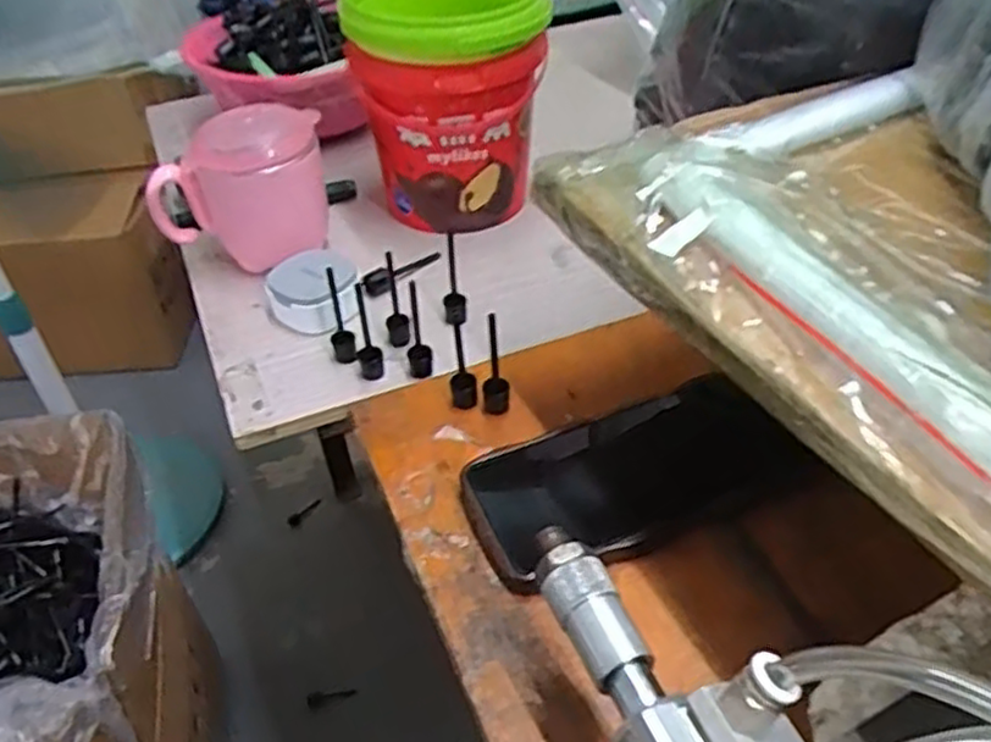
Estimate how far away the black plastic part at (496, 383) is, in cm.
44.3
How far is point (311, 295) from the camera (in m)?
0.509
